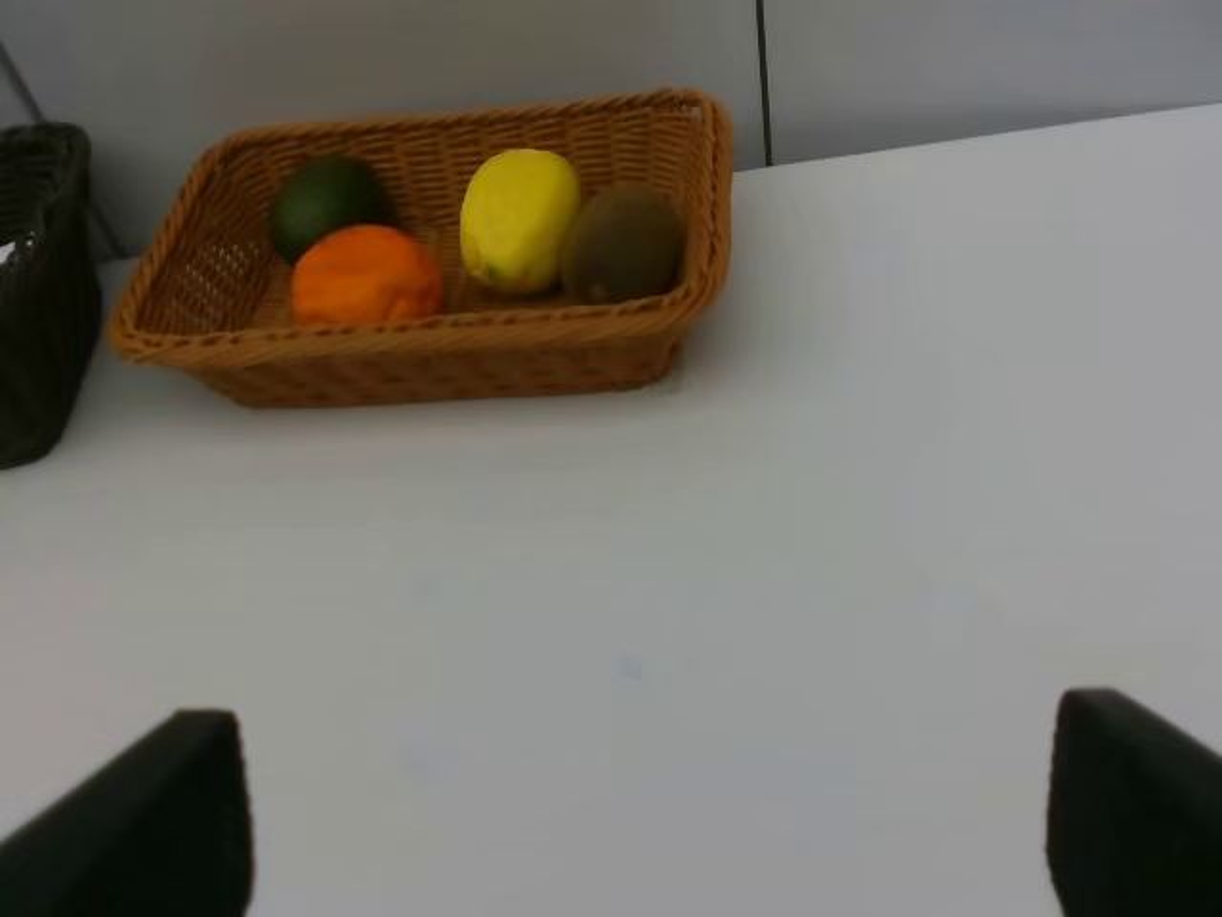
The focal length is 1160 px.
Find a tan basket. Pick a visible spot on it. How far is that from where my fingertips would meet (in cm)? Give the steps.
Where the fingertips would meet: pixel (639, 750), depth ≈ 12.0 cm
Tan basket: pixel (440, 354), depth ≈ 49.9 cm
Forward = object depth - fingertip depth = 49.9 - 12.0 = 37.9 cm
Right of the fingertips ≈ -7.8 cm
Down from the fingertips ≈ -7.6 cm
Total distance = √(forward² + right² + down²) = √(37.9² + (-7.8)² + (-7.6)²) = 39.4 cm
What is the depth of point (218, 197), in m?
0.634
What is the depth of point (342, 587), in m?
0.489
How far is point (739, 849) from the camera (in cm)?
39.2
